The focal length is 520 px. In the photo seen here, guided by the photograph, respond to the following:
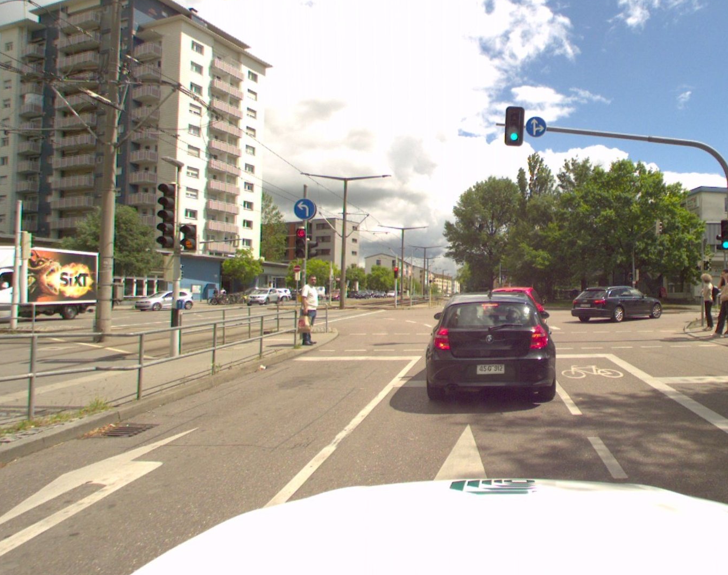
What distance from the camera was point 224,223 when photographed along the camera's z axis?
3093 inches

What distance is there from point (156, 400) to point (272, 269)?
76247mm

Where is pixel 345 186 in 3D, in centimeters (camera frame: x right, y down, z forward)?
(-99, -735, 3968)

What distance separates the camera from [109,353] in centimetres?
1319

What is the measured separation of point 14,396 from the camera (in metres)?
8.60

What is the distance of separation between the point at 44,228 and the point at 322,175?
60686mm

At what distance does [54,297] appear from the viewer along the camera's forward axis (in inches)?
1048

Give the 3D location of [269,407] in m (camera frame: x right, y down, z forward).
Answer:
(-1.09, 1.49, 7.02)

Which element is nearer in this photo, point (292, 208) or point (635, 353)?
point (635, 353)

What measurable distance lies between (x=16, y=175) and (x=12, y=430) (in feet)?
310

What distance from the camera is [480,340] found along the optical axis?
243 inches

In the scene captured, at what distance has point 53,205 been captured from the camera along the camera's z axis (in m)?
82.6

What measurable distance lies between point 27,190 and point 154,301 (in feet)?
184

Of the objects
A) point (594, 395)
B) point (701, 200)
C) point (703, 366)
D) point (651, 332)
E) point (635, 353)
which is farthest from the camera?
point (701, 200)

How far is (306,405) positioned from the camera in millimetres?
6987

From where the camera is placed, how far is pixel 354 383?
8.46 m

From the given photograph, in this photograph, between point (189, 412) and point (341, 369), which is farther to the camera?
point (341, 369)

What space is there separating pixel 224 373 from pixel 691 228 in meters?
44.9

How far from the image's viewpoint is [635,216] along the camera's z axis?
1433 inches

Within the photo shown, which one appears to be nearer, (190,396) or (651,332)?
(190,396)

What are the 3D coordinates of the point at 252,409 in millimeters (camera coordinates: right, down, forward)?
(-1285, 1493, 7011)

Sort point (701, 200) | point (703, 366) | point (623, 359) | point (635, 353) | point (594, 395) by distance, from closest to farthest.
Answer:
point (594, 395)
point (703, 366)
point (623, 359)
point (635, 353)
point (701, 200)

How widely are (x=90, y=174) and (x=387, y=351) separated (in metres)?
79.6
